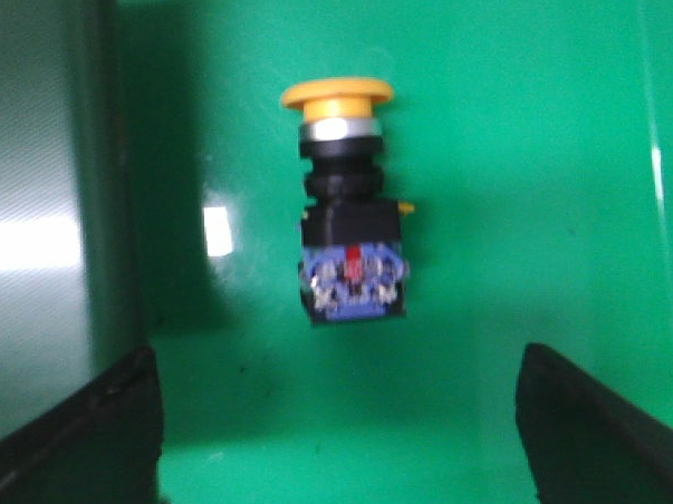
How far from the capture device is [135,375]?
3.93 inches

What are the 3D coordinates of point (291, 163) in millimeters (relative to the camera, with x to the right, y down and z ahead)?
(-17, -34, 208)

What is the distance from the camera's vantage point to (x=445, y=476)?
0.713ft

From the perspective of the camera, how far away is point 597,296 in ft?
0.73

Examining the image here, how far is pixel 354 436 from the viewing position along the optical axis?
0.699 feet

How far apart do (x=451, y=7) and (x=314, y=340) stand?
0.14 metres

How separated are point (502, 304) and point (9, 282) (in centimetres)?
16.7

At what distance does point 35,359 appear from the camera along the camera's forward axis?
5.35 inches

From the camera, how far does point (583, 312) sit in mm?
221

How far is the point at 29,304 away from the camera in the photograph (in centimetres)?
13.6

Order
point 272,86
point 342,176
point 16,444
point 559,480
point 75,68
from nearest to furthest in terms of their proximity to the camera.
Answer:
1. point 16,444
2. point 559,480
3. point 75,68
4. point 342,176
5. point 272,86

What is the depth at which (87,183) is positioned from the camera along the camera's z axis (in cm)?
13.7

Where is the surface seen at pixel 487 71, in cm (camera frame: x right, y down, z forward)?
(5.9, -7.1, 21.5)

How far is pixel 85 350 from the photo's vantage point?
5.41 inches

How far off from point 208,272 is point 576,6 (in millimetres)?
178

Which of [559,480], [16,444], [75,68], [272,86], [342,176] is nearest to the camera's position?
[16,444]

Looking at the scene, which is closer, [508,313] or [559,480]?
[559,480]

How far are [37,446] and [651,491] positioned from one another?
0.269ft

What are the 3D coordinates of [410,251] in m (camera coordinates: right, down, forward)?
(0.029, 0.000, 0.213)

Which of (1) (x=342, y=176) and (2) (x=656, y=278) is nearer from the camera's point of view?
(1) (x=342, y=176)

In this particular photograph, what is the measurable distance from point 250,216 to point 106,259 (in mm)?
73

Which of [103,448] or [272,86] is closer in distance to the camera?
[103,448]

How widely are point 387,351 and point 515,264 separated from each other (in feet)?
0.20
